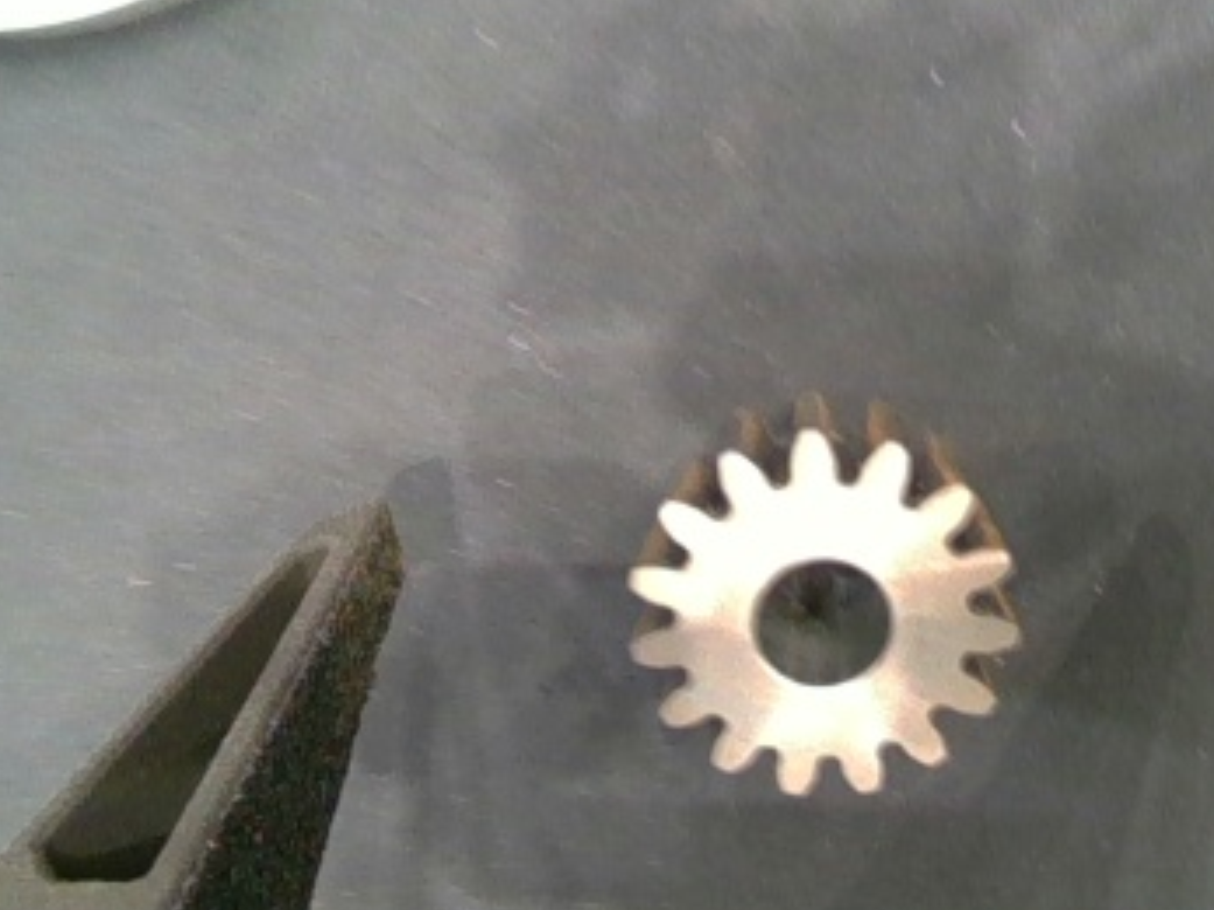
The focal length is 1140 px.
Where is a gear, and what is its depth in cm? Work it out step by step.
Position in the image: (837, 537)
Edge pixels: (720, 720), (949, 475)
Size in the image = √((949 - 720)² + (720 - 475)²) = 335 px
Real size ≈ 3.5 cm
Distance = focal length × real size / size in the image = 1140 × 3.5 / 335 = 11.9 cm
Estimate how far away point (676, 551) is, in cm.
12.0
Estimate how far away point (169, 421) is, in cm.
14.7
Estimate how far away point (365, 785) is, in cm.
16.3
